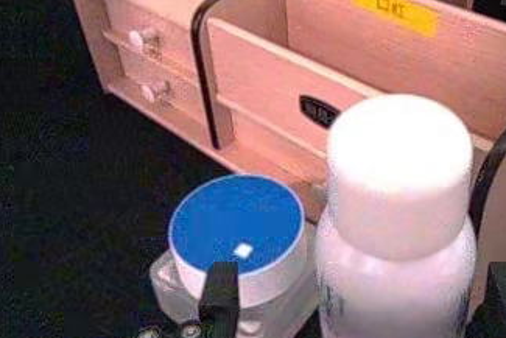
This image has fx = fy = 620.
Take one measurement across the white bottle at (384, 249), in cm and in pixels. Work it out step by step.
True span ≈ 4.2 cm
Edges: (316, 246), (474, 255)
Apparent span = √((474 - 316)² + (255 - 246)²) = 158 px
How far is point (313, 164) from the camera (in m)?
0.311
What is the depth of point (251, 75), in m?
0.301
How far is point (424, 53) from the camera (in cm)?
29.8
